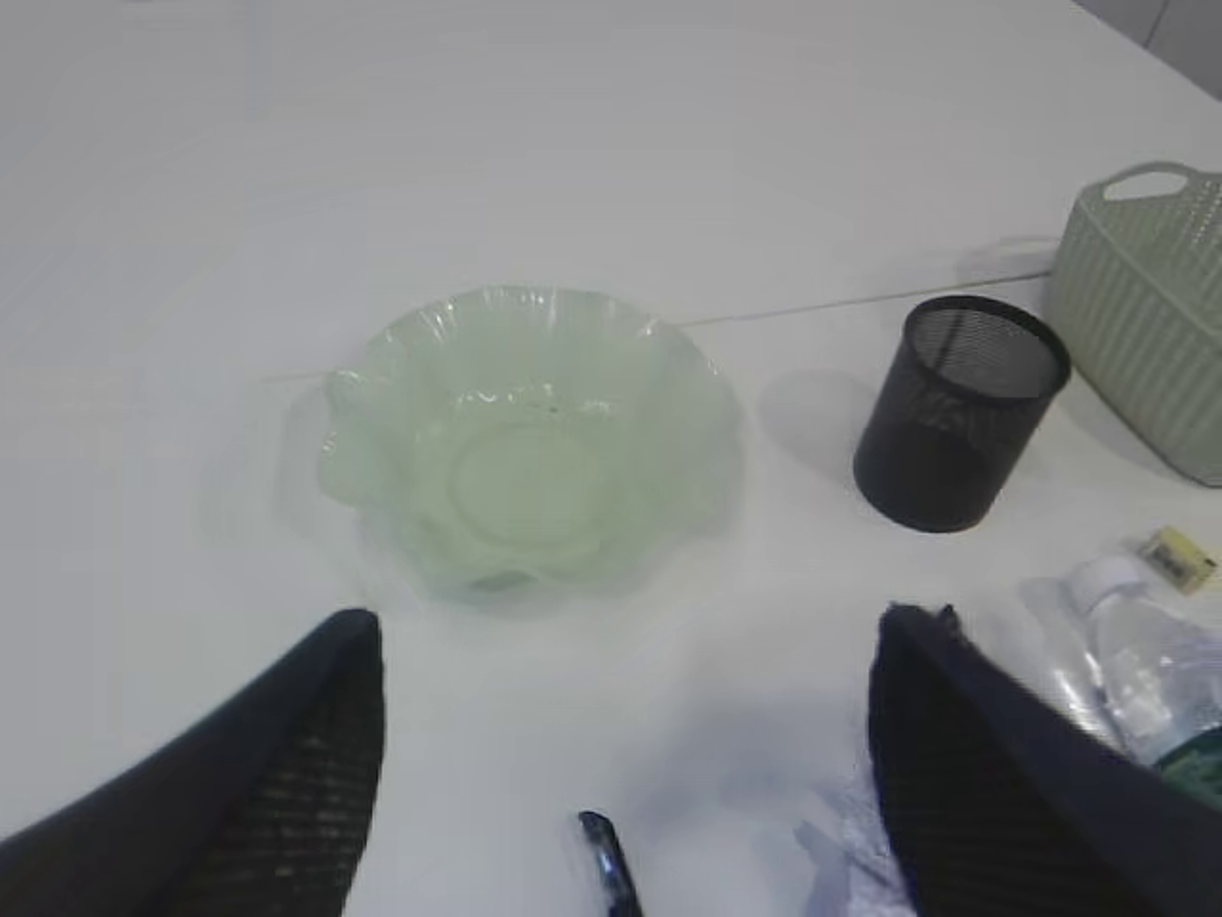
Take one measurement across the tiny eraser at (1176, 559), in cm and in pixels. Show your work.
Actual size: about 2.5 cm
Edges: (1161, 578), (1192, 541)
Size in the image = sqrt((1192 - 1161)^2 + (578 - 541)^2) = 48 px
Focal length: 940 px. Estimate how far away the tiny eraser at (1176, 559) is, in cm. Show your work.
Distance from the camera = focal length * actual size / size in the image = 940 * 2.5 / 48 = 49.0 cm
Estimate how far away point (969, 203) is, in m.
0.765
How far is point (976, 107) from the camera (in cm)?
88.3
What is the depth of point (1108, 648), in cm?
44.9
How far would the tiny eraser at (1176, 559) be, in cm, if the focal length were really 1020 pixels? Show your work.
Distance from the camera = focal length * actual size / size in the image = 1020 * 2.5 / 48 = 53.1 cm
